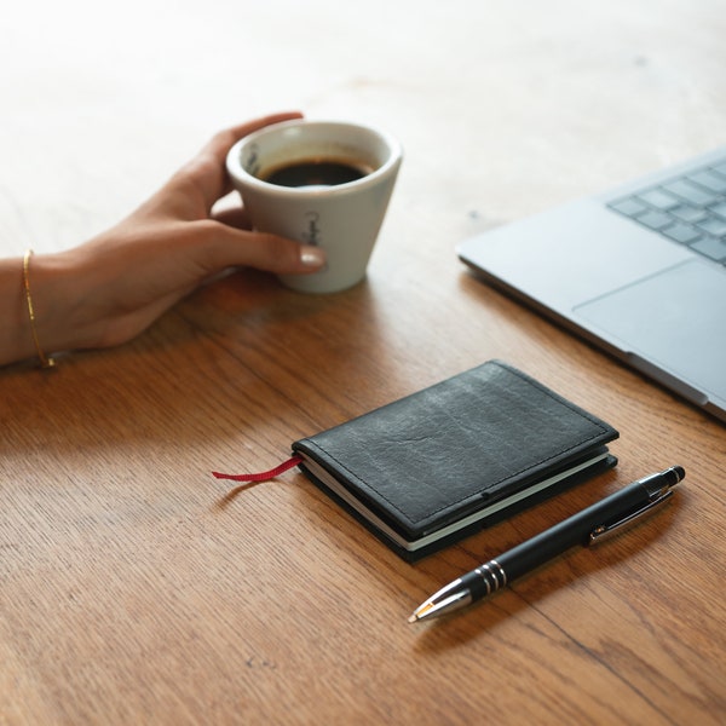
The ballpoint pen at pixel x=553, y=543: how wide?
0.009 m
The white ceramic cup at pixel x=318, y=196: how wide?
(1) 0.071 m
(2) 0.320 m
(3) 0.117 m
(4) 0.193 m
(1)
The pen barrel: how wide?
0.009 m
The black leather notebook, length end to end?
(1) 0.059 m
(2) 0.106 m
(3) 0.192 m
(2)
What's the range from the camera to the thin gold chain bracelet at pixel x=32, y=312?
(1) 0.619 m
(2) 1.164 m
(1)
